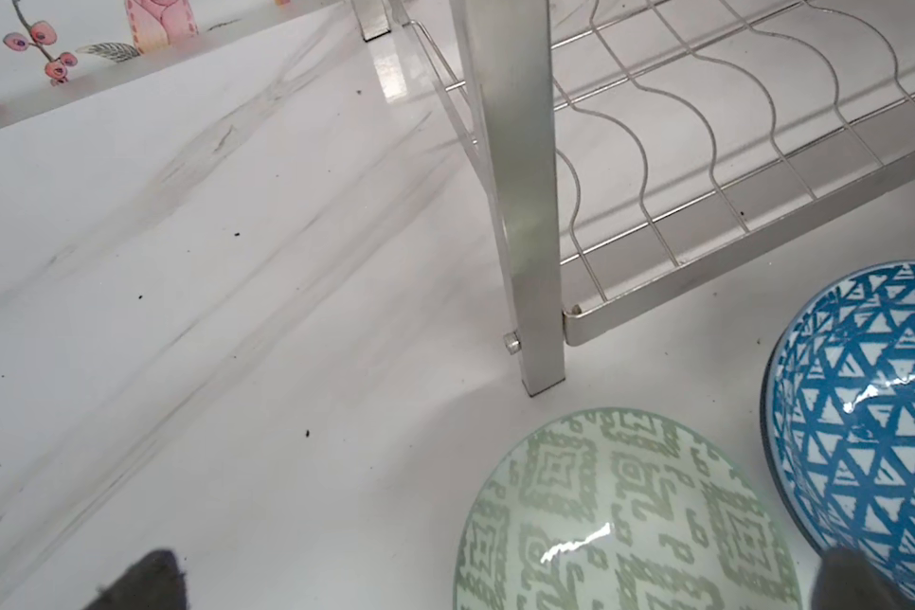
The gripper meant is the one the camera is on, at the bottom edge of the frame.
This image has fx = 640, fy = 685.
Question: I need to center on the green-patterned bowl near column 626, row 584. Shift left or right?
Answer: My answer: right.

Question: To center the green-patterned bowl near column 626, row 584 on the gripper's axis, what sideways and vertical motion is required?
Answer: The gripper should go 0.054 m right and 0.157 m down.

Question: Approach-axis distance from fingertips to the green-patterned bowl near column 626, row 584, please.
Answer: 0.112 m more.

